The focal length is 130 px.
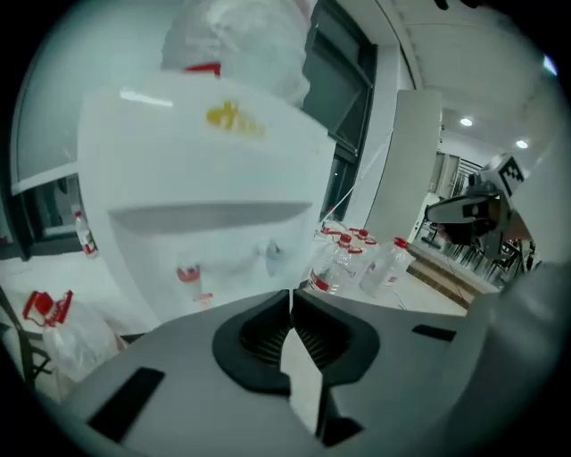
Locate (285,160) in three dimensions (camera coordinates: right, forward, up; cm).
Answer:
(-0.2, 15.1, 7.9)

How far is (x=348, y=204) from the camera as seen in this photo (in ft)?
4.324

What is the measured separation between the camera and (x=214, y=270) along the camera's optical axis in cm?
18.3

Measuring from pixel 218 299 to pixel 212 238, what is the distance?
12.8 cm

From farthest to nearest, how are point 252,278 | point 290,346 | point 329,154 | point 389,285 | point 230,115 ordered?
1. point 389,285
2. point 290,346
3. point 252,278
4. point 329,154
5. point 230,115

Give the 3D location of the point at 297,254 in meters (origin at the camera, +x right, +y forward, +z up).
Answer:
(0.020, 0.266, -0.057)

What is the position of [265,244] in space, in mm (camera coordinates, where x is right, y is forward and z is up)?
(-36, 216, -29)

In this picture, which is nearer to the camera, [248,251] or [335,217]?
[248,251]

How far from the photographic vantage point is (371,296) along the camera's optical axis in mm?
951

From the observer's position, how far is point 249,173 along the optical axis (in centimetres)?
13.7

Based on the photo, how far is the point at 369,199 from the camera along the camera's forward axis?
114.5 cm

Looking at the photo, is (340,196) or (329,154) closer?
(329,154)

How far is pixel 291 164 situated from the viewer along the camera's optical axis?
0.159 m

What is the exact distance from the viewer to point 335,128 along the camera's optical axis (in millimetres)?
1121

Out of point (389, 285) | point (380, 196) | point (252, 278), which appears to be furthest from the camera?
point (380, 196)

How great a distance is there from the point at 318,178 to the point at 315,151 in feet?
0.145

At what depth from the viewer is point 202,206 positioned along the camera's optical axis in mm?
137

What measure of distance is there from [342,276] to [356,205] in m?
0.803

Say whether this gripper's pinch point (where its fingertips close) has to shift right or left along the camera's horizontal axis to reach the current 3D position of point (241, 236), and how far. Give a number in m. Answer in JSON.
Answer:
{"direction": "left", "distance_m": 0.074}

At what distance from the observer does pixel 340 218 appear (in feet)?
4.599

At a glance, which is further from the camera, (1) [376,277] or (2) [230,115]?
(1) [376,277]

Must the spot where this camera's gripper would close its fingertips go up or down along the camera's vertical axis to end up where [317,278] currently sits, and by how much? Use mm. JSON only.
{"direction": "down", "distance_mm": 252}

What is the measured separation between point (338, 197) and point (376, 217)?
454 mm

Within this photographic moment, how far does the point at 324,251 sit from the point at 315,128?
767mm

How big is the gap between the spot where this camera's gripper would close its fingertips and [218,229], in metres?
0.121

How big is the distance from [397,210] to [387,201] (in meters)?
0.118

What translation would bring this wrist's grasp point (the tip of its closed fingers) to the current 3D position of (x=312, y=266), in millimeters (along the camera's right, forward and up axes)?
(153, 731, -206)
